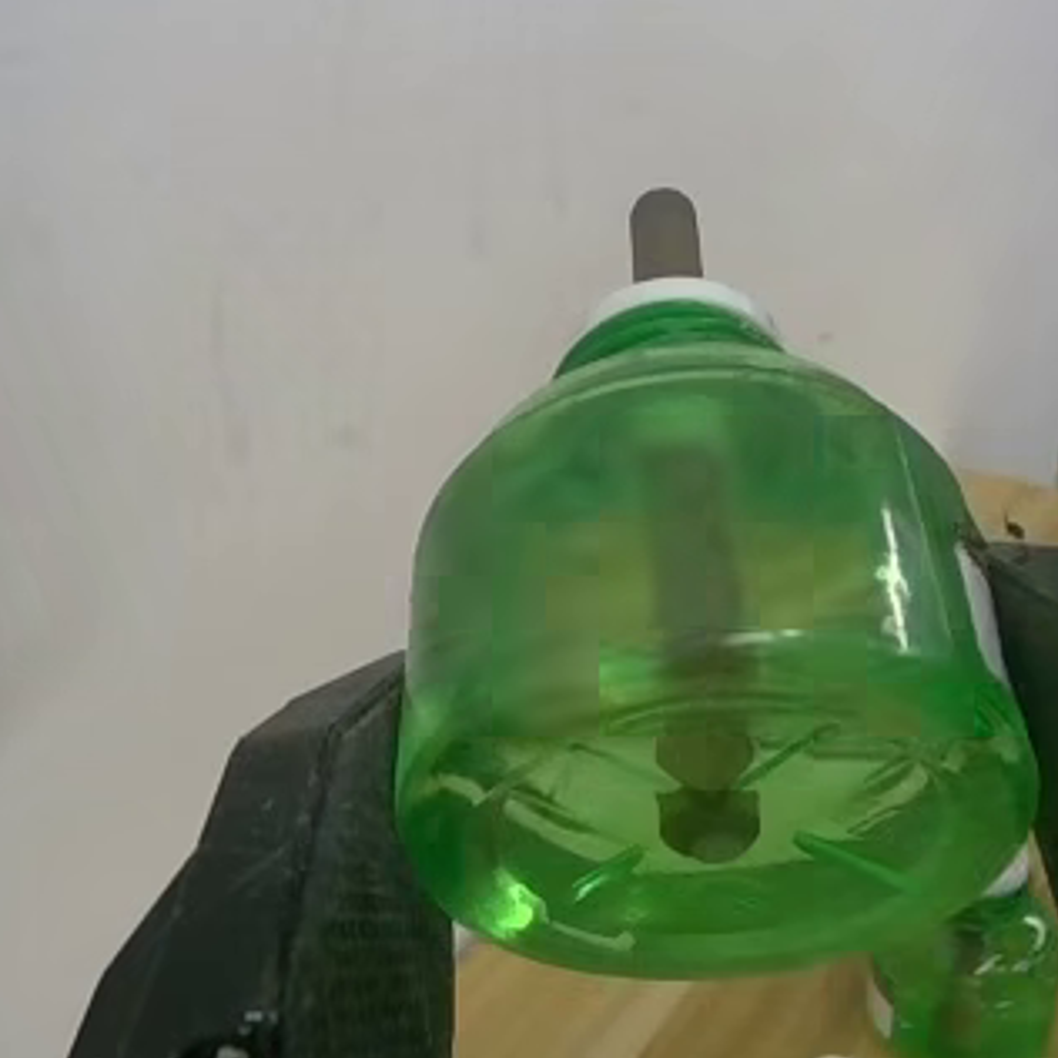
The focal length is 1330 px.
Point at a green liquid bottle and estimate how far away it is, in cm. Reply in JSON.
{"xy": [701, 694], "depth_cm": 7.7}
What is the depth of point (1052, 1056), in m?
0.295
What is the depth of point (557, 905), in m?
0.091
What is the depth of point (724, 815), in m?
0.087
